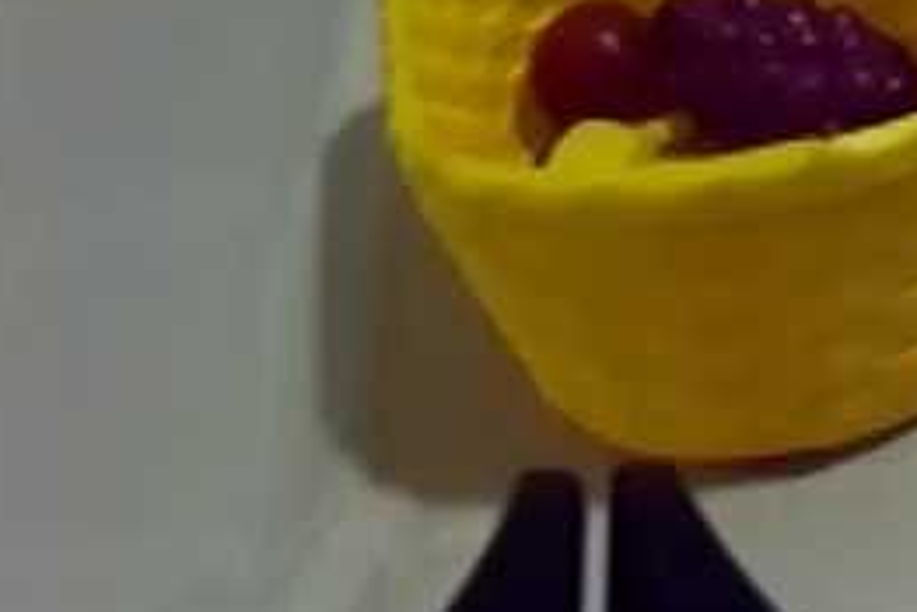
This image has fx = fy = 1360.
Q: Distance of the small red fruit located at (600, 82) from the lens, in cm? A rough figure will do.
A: 47 centimeters
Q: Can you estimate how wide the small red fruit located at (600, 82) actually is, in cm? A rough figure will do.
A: 4 centimeters
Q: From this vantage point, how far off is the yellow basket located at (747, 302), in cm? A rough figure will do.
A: 31 centimeters
